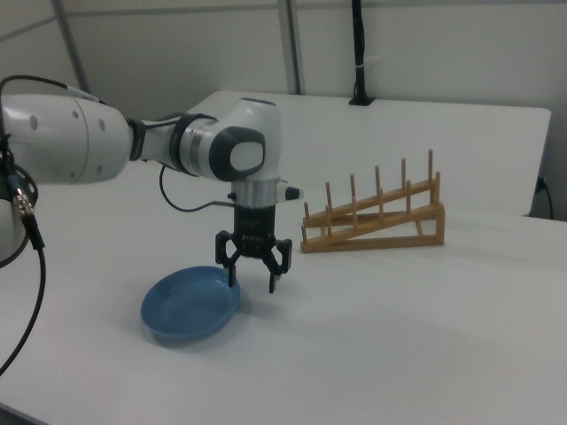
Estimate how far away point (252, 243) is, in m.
0.977
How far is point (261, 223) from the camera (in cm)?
94.2
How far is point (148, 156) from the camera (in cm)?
86.4
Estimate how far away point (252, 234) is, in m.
0.944
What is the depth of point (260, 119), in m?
0.879
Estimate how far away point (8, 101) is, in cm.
59.2
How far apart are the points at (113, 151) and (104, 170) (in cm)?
2.6
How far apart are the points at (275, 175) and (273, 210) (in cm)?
6.6
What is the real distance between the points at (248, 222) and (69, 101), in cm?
38.5
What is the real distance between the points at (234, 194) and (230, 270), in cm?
15.8
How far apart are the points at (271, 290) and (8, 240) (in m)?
0.535
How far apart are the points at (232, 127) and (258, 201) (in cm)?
14.7
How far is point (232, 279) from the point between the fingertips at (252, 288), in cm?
4.0
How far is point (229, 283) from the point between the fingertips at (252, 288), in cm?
4.3
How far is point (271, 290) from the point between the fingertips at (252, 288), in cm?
4.3
